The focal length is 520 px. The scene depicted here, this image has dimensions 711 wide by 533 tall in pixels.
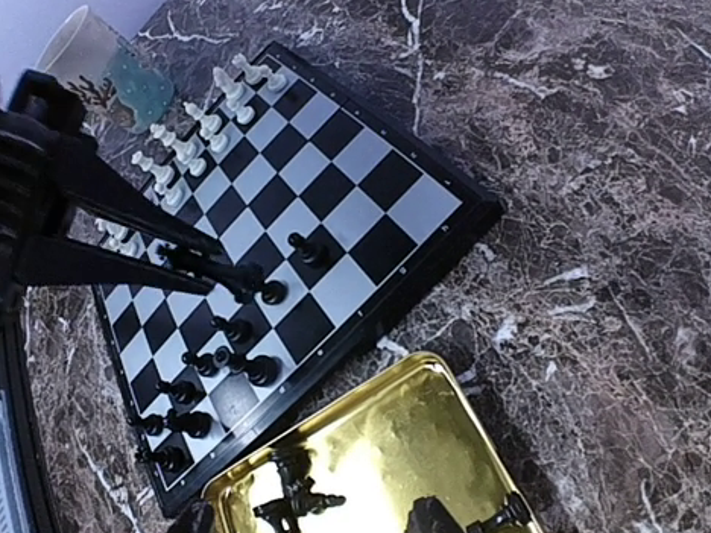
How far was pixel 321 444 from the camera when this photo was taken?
278 mm

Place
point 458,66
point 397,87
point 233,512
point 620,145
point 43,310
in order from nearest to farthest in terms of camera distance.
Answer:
point 620,145 < point 233,512 < point 458,66 < point 397,87 < point 43,310

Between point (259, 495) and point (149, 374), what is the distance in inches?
5.03

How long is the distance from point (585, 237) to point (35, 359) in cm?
53.3

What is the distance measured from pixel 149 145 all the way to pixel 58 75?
126 millimetres

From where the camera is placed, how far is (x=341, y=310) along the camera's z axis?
28.7 cm

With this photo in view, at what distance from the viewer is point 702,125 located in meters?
0.230

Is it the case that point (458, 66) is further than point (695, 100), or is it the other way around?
point (458, 66)

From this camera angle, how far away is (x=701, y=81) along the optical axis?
9.33 inches

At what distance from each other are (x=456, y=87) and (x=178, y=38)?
0.427m

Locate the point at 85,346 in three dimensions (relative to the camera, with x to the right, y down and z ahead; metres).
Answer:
(-0.250, 0.076, 0.437)

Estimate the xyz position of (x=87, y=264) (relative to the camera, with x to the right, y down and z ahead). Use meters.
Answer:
(-0.099, 0.000, 0.176)

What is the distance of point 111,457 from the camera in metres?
0.363

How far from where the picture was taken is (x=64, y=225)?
17.3 cm

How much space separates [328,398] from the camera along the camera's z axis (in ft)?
0.946

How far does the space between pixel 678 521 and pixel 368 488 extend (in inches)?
6.02

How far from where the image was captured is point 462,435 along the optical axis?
0.241 meters

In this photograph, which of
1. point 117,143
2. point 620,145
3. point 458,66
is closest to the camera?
point 620,145

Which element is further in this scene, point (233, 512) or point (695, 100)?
point (233, 512)

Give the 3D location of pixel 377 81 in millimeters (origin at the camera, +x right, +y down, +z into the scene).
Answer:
(18, -136, 366)

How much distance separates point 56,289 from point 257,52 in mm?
335

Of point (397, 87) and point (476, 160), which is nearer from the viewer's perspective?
point (476, 160)

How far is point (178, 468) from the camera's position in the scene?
30.3 cm
